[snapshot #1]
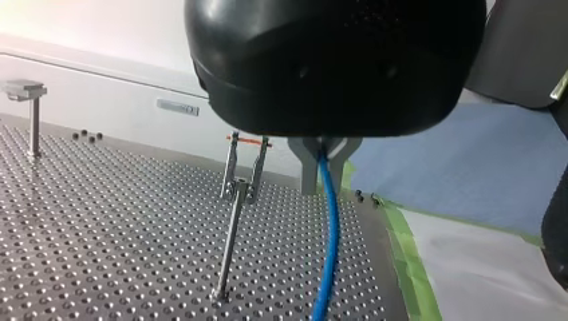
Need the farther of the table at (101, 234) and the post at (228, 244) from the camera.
the table
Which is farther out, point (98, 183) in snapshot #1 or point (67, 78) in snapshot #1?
point (67, 78) in snapshot #1
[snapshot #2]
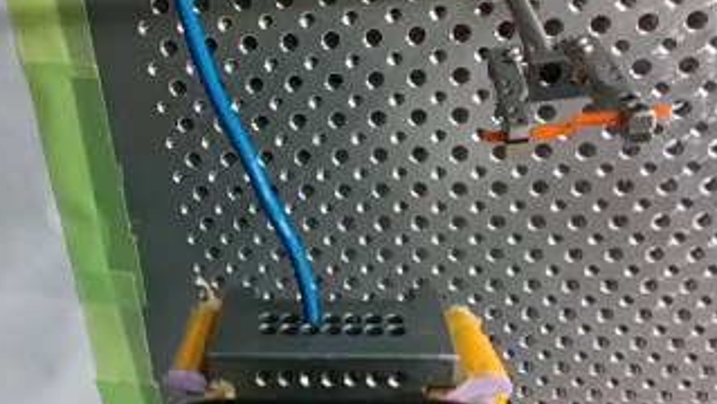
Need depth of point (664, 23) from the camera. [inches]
around 12.1 inches
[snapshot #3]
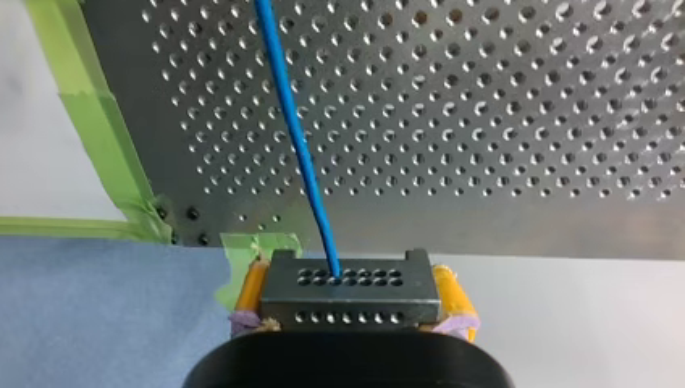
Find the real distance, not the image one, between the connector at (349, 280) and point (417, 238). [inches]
around 11.4 inches
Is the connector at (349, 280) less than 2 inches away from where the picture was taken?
no
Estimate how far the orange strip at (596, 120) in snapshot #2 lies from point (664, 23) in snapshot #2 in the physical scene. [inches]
around 6.9 inches
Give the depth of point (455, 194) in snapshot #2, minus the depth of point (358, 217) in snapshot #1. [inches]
-12.1 inches
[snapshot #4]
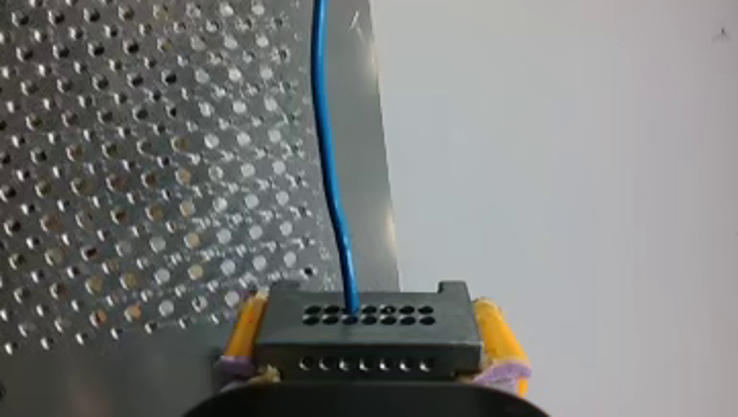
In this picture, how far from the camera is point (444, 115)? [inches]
around 17.5 inches
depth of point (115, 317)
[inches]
around 14.7 inches
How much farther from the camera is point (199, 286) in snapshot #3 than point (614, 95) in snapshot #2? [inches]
16.4 inches
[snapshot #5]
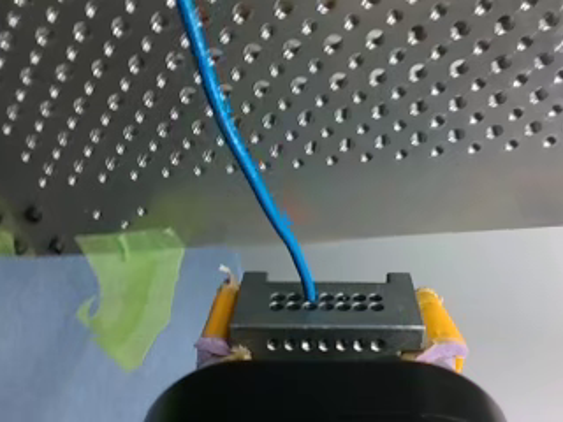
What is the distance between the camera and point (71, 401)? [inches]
around 22.3 inches
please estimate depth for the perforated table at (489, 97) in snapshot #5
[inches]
around 10.6 inches
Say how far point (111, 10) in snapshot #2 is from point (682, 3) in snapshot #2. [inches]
around 10.2 inches
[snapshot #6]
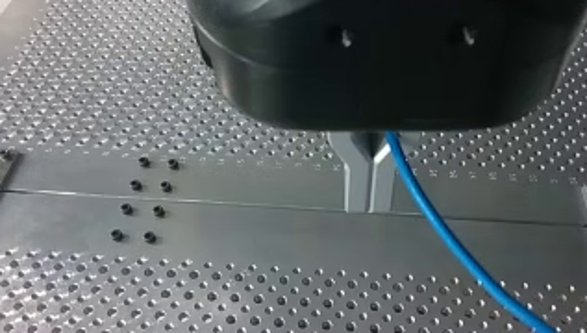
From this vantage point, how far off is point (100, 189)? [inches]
around 22.3 inches
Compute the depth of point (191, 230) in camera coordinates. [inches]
around 20.9 inches
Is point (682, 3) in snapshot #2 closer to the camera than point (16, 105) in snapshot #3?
yes
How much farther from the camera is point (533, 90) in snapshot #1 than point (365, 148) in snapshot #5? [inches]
33.2 inches
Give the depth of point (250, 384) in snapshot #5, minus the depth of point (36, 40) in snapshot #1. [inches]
-51.0 inches
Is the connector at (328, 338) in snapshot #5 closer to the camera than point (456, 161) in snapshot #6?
yes
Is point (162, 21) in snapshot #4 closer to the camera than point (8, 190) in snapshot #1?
yes
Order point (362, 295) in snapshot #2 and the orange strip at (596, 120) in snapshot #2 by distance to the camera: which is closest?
the orange strip at (596, 120) in snapshot #2
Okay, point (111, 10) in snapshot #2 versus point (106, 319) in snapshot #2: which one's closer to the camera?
point (111, 10) in snapshot #2
